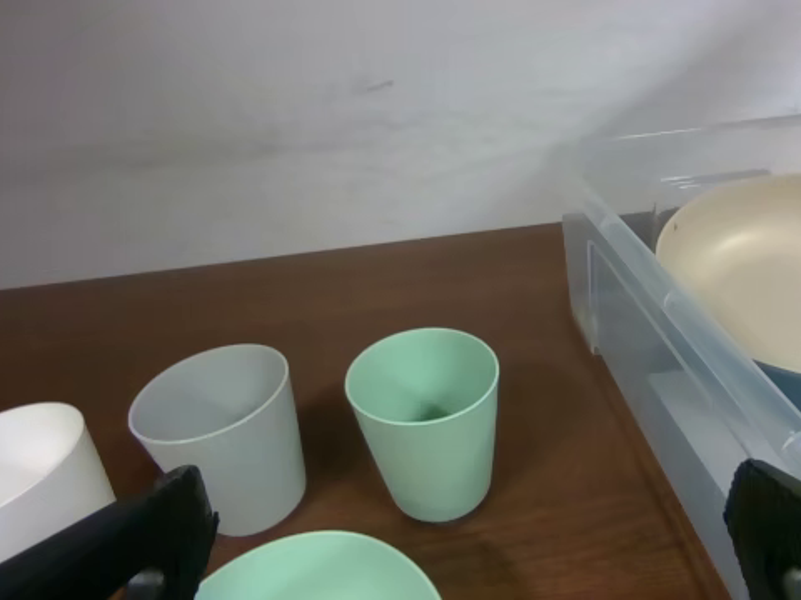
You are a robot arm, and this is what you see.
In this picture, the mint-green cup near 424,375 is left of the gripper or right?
Left.
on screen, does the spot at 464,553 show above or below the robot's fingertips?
Below.
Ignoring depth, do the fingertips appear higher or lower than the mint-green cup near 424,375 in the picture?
Lower.
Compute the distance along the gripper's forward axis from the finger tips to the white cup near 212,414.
Roughly 7.1 inches.
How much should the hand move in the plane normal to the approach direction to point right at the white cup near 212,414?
6.0 inches to the left, then 4.8 inches down.
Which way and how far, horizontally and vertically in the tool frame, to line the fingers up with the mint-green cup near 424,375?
1.2 inches to the left, then 4.1 inches down.
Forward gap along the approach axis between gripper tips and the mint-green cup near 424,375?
Roughly 7.6 inches.
